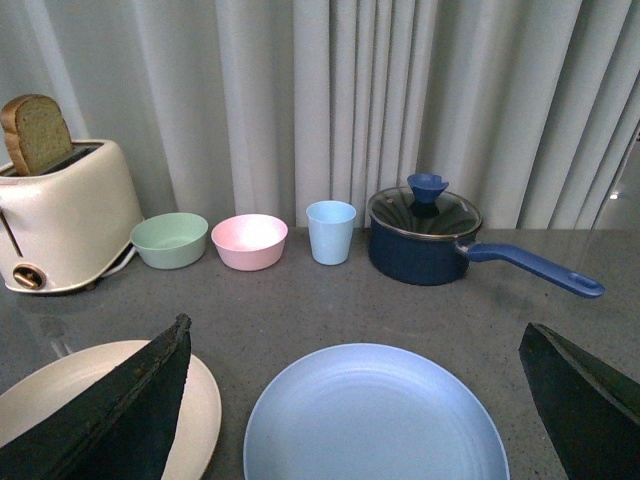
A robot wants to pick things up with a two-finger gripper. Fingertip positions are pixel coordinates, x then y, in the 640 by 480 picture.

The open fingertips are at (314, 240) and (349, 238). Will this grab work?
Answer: No

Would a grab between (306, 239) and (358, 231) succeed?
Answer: Yes

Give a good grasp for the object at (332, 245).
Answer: [[302, 235], [359, 237]]

